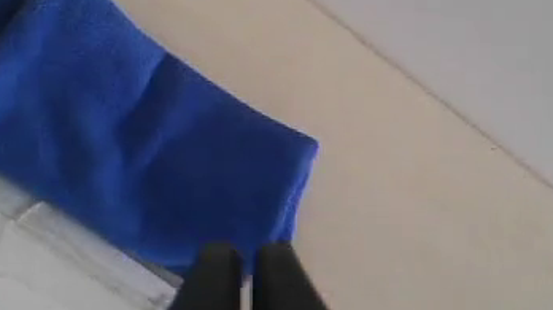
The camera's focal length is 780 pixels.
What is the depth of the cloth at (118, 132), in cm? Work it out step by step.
Physical size ≈ 8.0 cm
Edge pixels: (61, 210), (175, 57)
Size in the image = sqrt((175 - 61)^2 + (210 - 57)^2) = 191 px
Distance from the camera = focal length * physical size / size in the image = 780 * 8.0 / 191 = 32.7 cm
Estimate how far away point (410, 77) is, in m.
0.426
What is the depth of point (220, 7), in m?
0.389
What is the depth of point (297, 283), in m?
0.101
